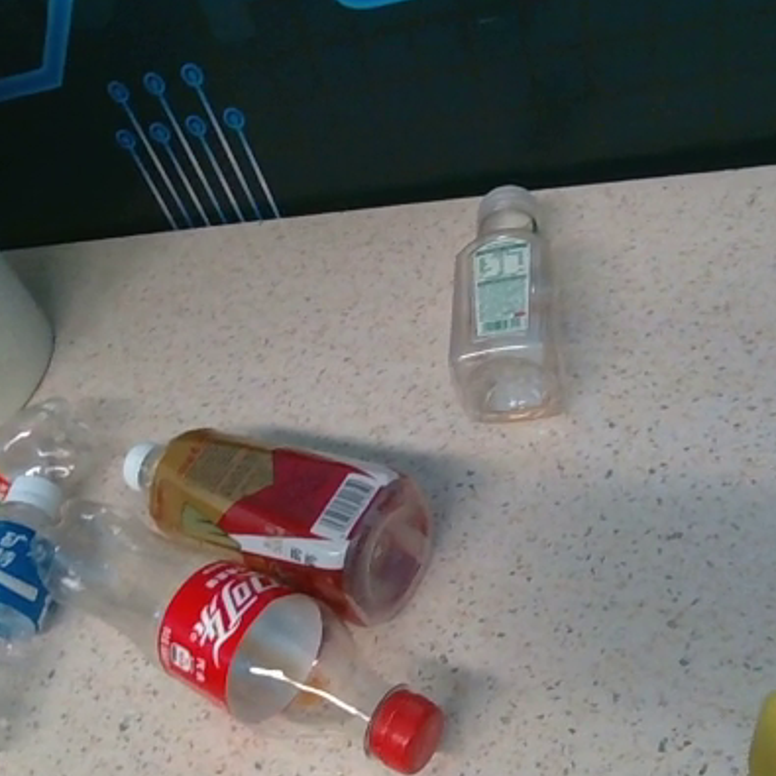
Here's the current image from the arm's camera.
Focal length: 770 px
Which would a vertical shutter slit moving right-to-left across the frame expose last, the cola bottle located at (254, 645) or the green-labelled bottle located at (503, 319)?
The cola bottle.
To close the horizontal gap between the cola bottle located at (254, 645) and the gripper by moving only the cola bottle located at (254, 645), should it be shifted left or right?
Right.
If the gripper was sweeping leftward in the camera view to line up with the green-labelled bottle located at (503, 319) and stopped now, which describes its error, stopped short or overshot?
Overshot.
